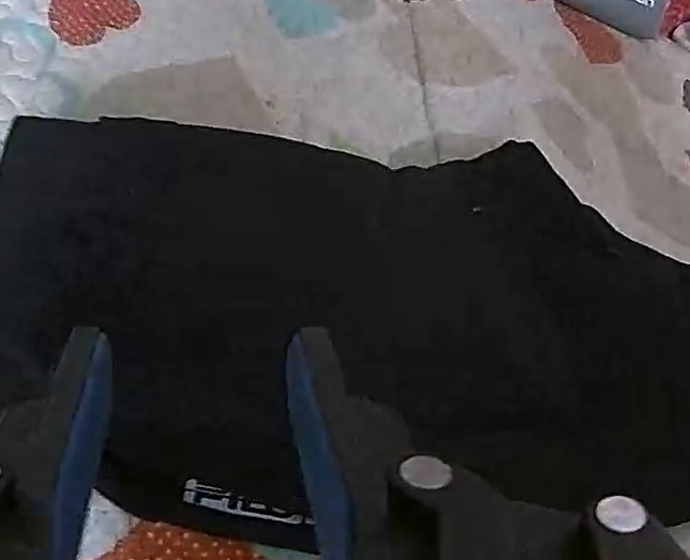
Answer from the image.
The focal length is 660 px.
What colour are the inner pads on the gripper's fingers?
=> Blue
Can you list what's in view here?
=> Black garment, patterned fabric, gripper fingers, partly visible grey object
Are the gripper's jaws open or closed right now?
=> Open
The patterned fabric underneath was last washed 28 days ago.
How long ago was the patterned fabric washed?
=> 28 days ago
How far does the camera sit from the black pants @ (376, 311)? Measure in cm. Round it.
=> about 28 cm
